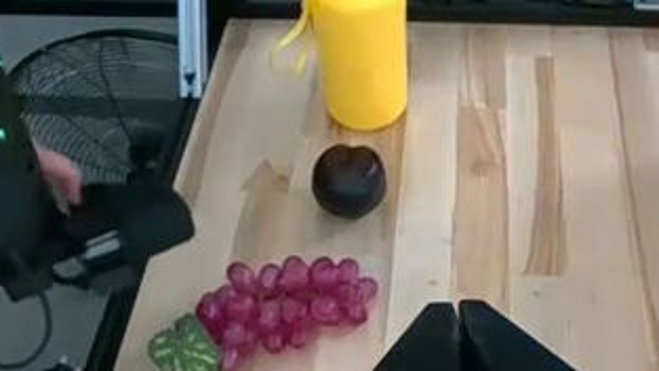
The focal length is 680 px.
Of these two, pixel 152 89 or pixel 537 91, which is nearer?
pixel 537 91

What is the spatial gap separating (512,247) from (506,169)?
0.075m

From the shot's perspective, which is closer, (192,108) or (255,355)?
(255,355)

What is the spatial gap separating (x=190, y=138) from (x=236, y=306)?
0.210m

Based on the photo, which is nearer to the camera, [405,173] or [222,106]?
[405,173]

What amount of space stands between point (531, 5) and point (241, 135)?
30.3 centimetres

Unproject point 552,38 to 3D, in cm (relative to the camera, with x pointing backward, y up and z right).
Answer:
(-64.6, 14.0, 21.4)

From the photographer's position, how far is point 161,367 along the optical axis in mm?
453

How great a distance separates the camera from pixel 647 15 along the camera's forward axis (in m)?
0.631

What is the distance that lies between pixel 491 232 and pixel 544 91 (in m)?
0.162

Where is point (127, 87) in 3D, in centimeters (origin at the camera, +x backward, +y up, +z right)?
(-118.5, 16.0, -33.0)

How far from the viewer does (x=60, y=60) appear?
1.171 meters

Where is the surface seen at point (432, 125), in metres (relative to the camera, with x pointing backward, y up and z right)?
(-0.593, 0.052, 0.090)

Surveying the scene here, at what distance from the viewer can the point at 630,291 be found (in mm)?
473

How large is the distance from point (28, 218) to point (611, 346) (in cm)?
36.8

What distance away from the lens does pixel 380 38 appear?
52.3 centimetres

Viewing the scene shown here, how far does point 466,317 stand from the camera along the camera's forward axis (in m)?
0.098

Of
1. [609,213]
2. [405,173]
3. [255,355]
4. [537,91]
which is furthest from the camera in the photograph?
[537,91]

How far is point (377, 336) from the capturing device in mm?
477

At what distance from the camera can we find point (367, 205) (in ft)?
1.708

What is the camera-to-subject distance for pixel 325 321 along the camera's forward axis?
469 millimetres

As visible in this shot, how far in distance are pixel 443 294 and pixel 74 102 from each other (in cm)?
93.2

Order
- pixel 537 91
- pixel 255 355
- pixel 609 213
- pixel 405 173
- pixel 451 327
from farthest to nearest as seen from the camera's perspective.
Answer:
pixel 537 91 > pixel 405 173 > pixel 609 213 > pixel 255 355 > pixel 451 327
